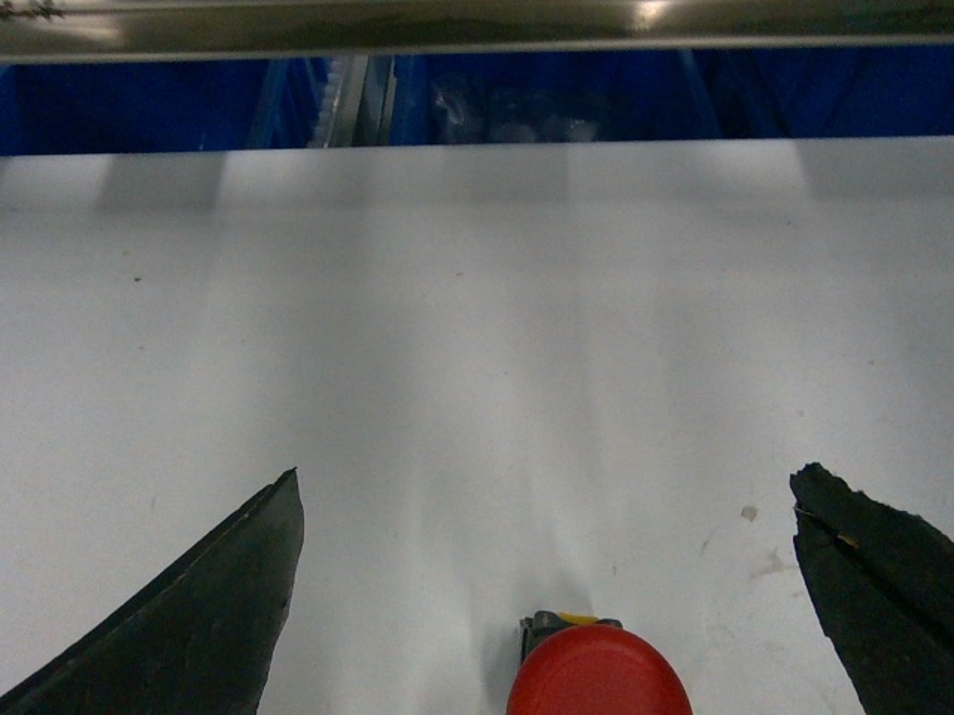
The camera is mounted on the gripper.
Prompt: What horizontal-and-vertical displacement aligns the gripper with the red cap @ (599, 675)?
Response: right by 1.3 cm, then down by 4.1 cm

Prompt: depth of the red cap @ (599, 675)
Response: 11.8 cm

